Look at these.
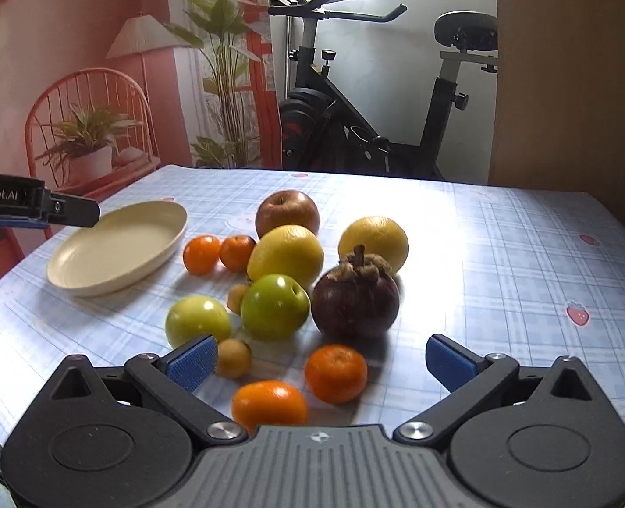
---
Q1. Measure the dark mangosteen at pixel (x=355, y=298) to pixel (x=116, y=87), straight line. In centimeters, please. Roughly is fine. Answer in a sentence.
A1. They're about 97 cm apart.

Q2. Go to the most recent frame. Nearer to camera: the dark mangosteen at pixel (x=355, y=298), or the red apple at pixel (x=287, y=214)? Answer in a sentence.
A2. It's the dark mangosteen.

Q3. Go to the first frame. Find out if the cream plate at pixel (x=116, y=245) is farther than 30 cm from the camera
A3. yes

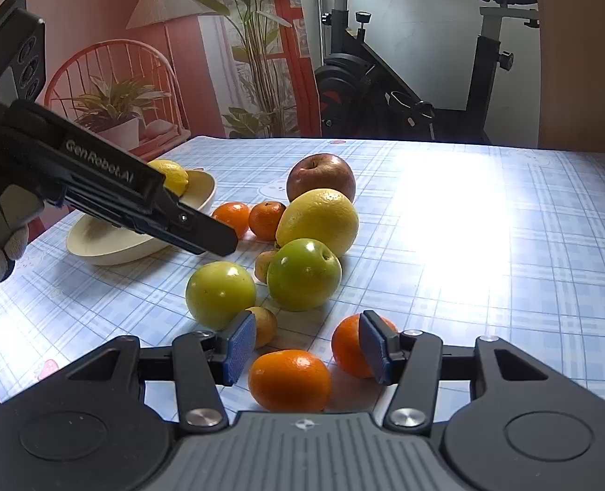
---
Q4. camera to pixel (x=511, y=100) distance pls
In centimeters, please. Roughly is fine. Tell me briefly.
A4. 101 cm or so.

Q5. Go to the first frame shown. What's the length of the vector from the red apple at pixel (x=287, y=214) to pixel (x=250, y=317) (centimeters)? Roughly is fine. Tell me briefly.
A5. ~11 cm

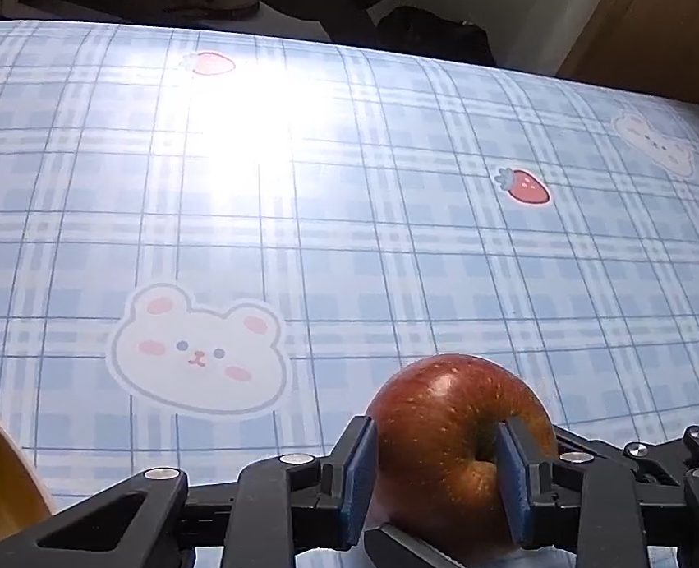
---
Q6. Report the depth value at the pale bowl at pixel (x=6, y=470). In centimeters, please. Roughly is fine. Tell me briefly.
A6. Roughly 16 cm from the viewpoint.

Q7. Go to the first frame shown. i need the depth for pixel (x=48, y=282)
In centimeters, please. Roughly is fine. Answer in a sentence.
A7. I'd say 33 cm.

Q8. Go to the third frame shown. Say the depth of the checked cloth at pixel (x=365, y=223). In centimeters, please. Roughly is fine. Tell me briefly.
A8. Roughly 26 cm.

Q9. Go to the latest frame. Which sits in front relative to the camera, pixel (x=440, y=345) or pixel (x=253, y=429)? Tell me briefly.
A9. Looks like pixel (x=253, y=429).

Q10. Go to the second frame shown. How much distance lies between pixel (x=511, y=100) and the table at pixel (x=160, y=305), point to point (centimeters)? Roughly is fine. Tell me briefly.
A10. Approximately 126 cm.

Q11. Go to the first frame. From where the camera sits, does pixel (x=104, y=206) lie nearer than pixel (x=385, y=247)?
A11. no

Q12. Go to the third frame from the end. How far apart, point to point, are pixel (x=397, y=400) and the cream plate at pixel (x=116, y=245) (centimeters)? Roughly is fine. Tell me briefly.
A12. Best guess: 37 cm.

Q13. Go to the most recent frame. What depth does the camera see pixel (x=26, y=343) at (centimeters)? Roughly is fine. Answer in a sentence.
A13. It's roughly 19 cm from the lens.

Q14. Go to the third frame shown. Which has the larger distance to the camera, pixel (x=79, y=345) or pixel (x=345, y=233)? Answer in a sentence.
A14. Pixel (x=345, y=233) is farther.

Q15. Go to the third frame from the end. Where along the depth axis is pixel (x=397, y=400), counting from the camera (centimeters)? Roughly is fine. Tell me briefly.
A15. About 19 cm from the camera.

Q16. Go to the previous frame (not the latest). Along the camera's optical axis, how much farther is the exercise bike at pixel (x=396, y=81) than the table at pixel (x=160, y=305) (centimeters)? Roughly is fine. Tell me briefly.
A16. Something like 76 cm.

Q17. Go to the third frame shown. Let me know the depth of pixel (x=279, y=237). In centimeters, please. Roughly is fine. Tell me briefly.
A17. Maybe 25 cm.

